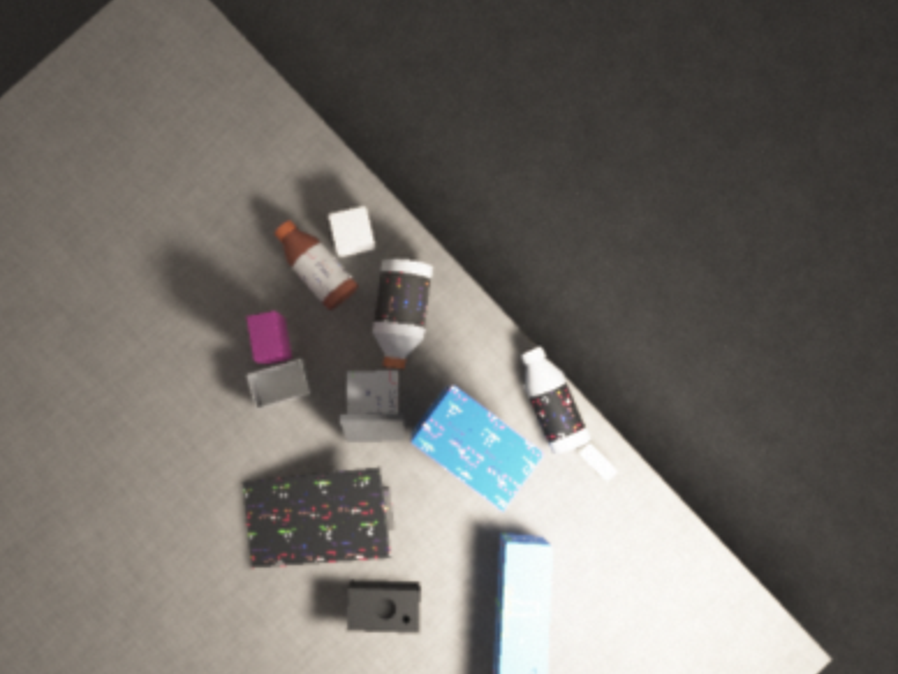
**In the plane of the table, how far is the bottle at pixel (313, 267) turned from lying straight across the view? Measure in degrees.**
49

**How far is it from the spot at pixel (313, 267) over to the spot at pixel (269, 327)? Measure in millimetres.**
110

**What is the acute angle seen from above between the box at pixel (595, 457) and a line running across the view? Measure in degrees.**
46

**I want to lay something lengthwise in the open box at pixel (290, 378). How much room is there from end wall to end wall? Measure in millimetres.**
71

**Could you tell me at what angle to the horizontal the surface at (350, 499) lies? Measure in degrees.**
17

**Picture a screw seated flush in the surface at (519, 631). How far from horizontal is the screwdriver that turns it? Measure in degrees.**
90

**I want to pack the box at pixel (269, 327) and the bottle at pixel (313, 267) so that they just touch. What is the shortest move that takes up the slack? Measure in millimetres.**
53

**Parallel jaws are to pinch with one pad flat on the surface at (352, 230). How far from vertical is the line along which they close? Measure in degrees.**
0

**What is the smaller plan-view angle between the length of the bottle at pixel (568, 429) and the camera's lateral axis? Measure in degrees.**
67

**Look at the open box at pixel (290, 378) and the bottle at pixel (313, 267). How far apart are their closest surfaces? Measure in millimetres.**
77

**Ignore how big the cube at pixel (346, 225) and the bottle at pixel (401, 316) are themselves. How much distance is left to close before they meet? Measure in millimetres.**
26

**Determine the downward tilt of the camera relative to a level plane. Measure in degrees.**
85

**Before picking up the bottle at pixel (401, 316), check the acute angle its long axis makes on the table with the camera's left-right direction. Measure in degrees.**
83

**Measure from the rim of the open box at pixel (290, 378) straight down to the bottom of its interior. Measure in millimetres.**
45

